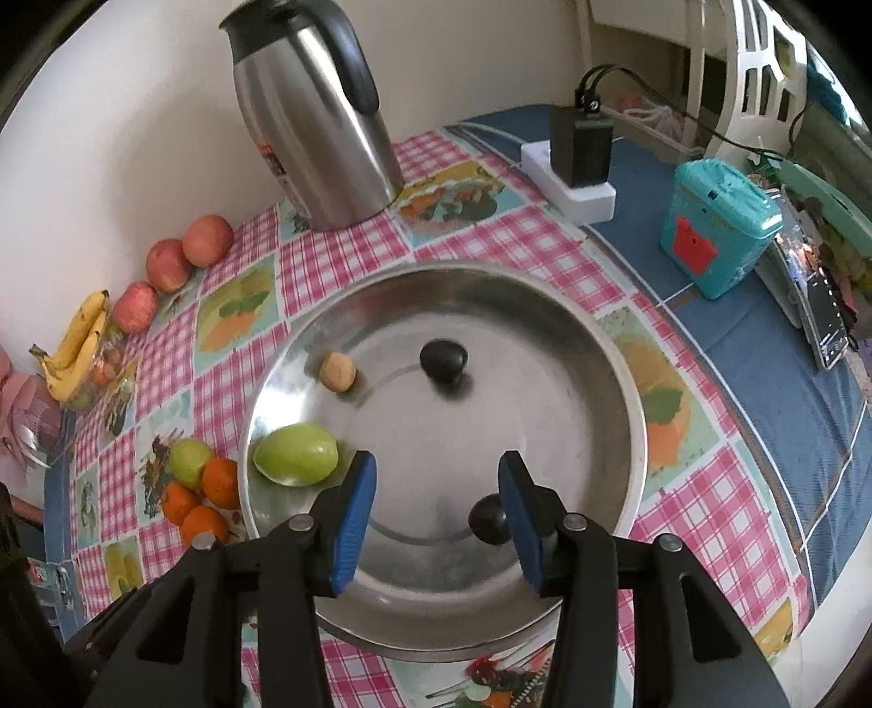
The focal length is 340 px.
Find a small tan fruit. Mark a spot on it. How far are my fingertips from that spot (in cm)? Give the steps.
Where the fingertips would meet: at (437, 467), depth ≈ 12.9 cm
Small tan fruit: at (337, 371), depth ≈ 21.3 cm
Ahead = object depth - fingertip depth = 21.3 - 12.9 = 8.4 cm
Right of the fingertips ≈ -6.5 cm
Down from the fingertips ≈ -3.9 cm
Distance = √(ahead² + right² + down²) = √(8.4² + (-6.5)² + (-3.9)²) = 11.3 cm
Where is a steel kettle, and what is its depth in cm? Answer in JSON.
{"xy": [316, 120], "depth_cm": 21.5}
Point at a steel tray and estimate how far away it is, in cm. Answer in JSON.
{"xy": [600, 349], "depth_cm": 16.4}
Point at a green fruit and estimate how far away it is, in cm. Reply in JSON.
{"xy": [297, 455], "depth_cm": 17.6}
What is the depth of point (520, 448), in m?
0.184
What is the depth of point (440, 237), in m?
0.272
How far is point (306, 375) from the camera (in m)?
0.225
